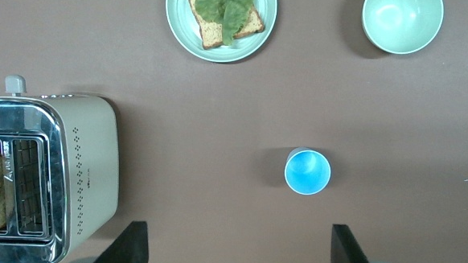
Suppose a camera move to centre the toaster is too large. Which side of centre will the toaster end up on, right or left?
right
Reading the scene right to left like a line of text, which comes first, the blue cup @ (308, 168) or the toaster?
the blue cup
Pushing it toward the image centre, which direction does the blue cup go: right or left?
left
